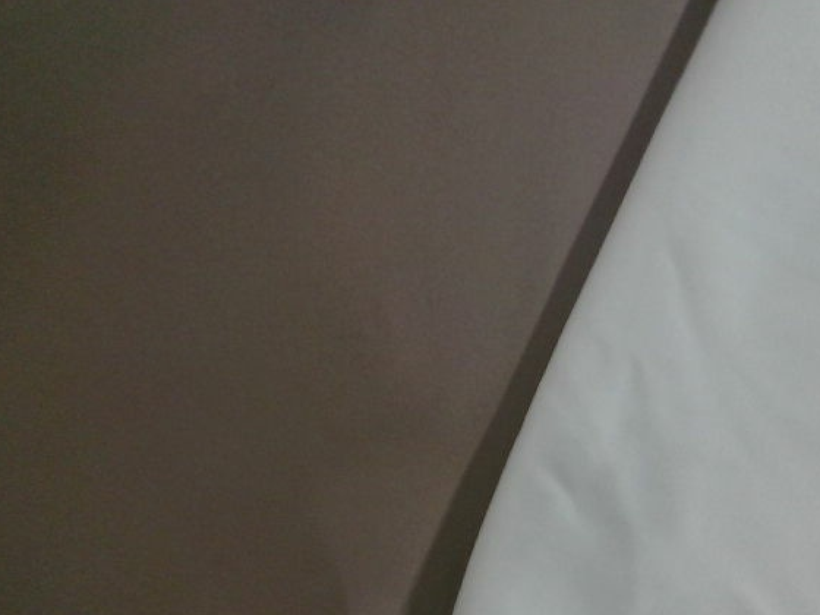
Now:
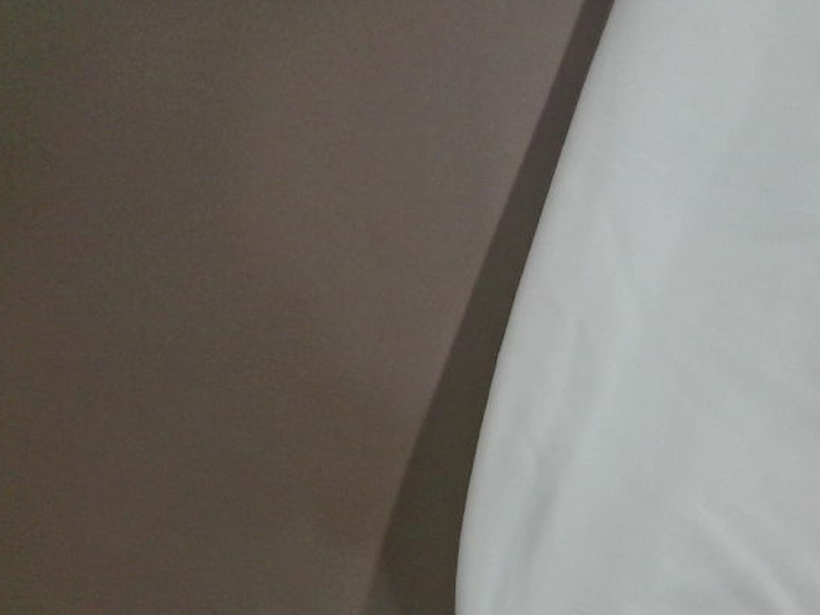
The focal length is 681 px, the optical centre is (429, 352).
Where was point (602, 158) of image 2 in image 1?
[674, 199]
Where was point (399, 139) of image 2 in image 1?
[458, 163]
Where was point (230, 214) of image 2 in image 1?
[273, 229]
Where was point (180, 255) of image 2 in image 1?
[216, 269]
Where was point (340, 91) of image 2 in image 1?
[400, 106]
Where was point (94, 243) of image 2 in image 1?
[125, 250]
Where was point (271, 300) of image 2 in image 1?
[309, 325]
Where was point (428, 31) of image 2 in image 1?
[498, 49]
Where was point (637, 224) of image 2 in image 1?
[707, 272]
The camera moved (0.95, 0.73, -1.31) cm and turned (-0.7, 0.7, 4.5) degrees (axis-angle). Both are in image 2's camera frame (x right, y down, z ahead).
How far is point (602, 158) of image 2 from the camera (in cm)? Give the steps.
In image 1: (674, 199)
Lens distortion: small
With the camera's turn undone = (674, 199) rotated by (0.7, -0.7, -4.5) degrees = (652, 172)
Parallax in x = 652 - 602 = 50 px
Pixels from centre = 652 - 429 = 223 px
Depth = (focal length · move right - pixels from centre · move ahead) / parallax = (681 · 0.95 - 223 · (-1.31)) / 50 = (646.95 - (-292.13)) / 50 = 939.08 / 50 = 18.8 cm
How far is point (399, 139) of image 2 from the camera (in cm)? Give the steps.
In image 1: (458, 163)
Lens distortion: small
With the camera's turn undone = (458, 163) rotated by (0.7, -0.7, -4.5) degrees = (434, 153)
Parallax in x = 434 - 399 = 35 px
Pixels from centre = 434 - 429 = 5 px
Depth = (focal length · move right - pixels from centre · move ahead) / parallax = (681 · 0.95 - 5 · (-1.31)) / 35 = (646.95 - (-6.55)) / 35 = 653.5 / 35 = 18.7 cm
